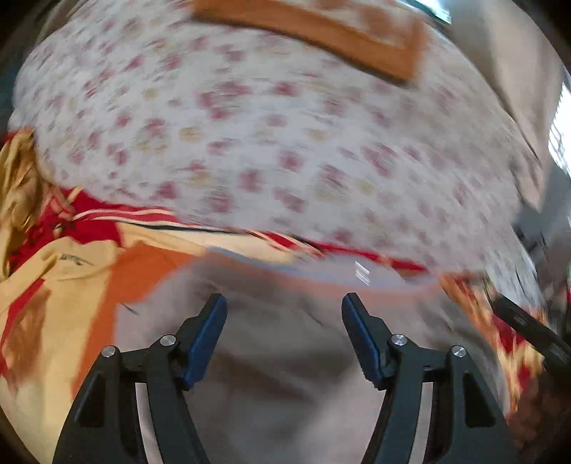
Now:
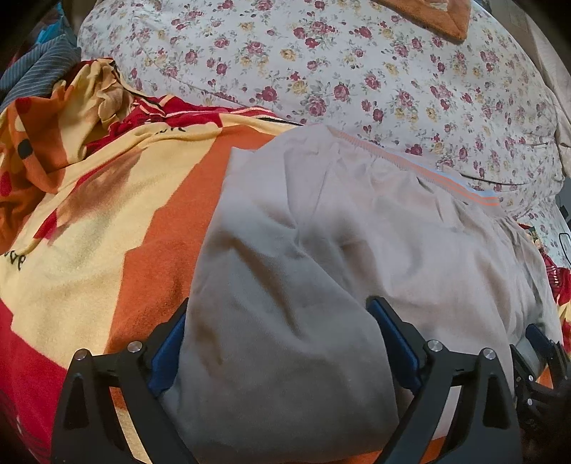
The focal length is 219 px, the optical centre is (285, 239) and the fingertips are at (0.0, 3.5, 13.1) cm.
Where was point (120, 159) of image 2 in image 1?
[34, 300]
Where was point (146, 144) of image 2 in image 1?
[51, 283]
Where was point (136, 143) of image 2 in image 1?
[45, 269]
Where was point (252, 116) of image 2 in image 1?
[151, 223]
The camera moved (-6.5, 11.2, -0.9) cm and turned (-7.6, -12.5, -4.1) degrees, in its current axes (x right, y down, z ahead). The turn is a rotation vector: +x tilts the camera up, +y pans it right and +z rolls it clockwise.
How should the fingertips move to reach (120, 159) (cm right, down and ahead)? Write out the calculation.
In image 1: (34, 300)
Lens distortion: too large to triangulate
Depth by eye ≈ 16.9 cm
Right of the camera ≈ -17.3 cm
Down from the camera ≈ -8.3 cm
From the fingertips = (right, down, depth) - fingertips = (-17.3, -8.3, 16.9) - (0.0, 3.5, 13.1) = (-17.3, -11.8, 3.8) cm
Between the fingers? no
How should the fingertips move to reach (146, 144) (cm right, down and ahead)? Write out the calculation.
In image 1: (51, 283)
Lens distortion: too large to triangulate
Depth by eye ≈ 18.5 cm
Right of the camera ≈ -14.9 cm
Down from the camera ≈ -10.2 cm
From the fingertips = (right, down, depth) - fingertips = (-14.9, -10.2, 18.5) - (0.0, 3.5, 13.1) = (-14.9, -13.7, 5.4) cm
Between the fingers? no
